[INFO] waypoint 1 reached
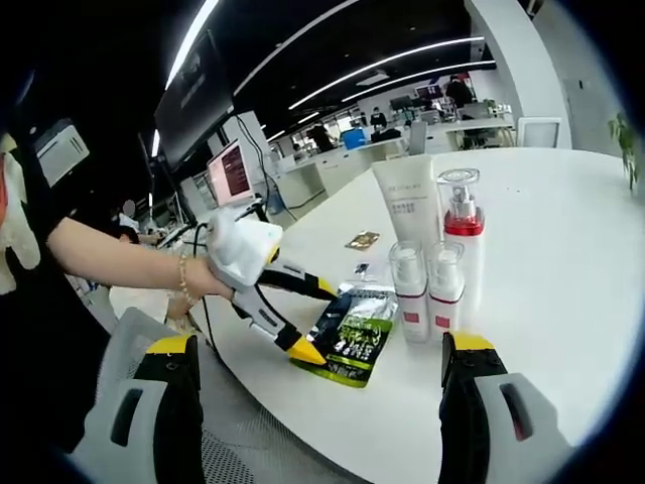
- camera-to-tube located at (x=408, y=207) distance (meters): 0.188
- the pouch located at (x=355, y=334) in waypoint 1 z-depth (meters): 0.256
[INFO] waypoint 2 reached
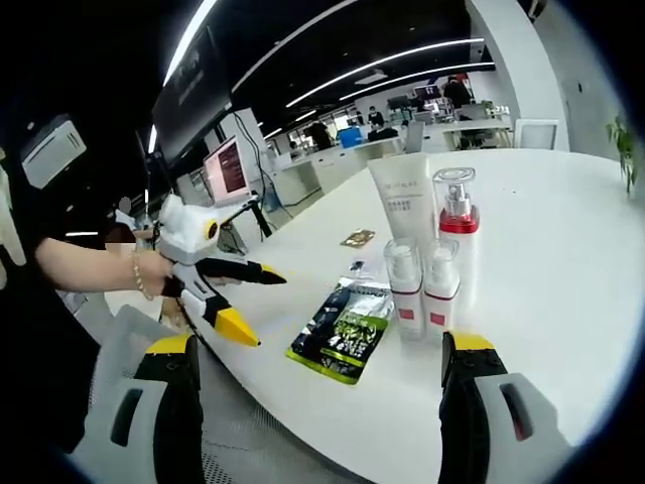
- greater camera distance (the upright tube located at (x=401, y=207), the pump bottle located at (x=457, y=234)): upright tube
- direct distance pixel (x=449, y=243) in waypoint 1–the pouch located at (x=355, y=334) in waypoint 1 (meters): 0.168
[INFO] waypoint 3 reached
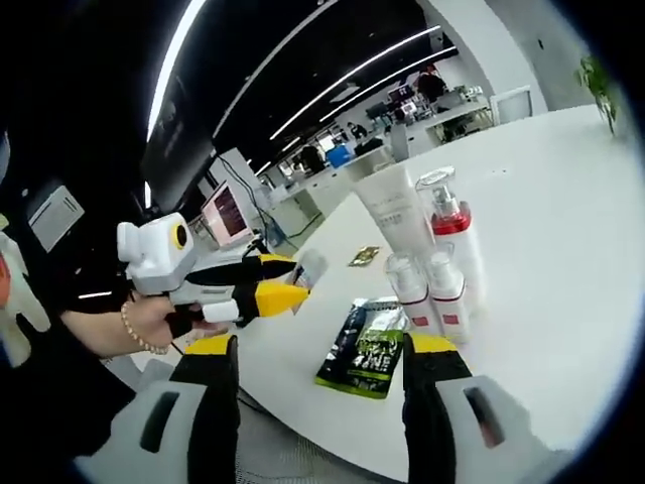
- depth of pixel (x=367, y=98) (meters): 4.497
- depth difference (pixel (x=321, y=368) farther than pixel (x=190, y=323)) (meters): 0.056
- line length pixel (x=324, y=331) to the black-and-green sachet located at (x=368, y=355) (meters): 0.114
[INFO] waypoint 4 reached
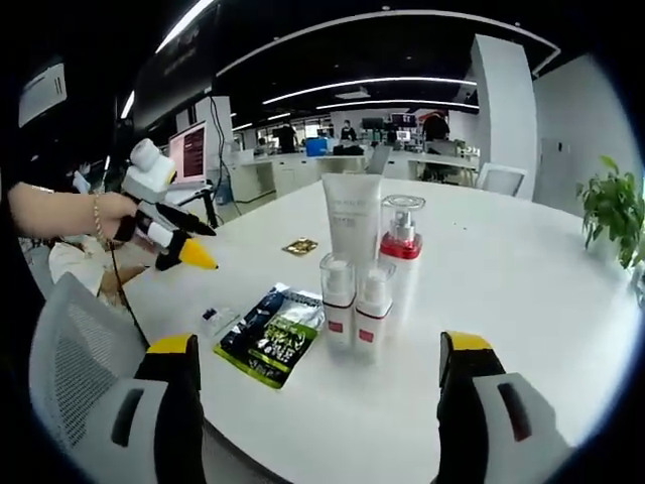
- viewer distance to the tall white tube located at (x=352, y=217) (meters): 0.206
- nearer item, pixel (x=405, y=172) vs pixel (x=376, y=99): pixel (x=405, y=172)
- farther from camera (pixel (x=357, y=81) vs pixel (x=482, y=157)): pixel (x=357, y=81)
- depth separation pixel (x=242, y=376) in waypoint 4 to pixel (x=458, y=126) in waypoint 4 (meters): 3.756
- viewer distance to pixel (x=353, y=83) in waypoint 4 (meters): 3.845
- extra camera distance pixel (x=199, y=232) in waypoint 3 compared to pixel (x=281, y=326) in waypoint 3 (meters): 4.322
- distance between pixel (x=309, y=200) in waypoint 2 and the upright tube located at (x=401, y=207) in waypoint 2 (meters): 3.642
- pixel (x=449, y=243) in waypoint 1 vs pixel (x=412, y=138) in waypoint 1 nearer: pixel (x=449, y=243) in waypoint 1
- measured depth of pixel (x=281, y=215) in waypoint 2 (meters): 3.633
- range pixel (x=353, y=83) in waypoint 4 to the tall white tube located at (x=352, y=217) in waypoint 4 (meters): 5.202
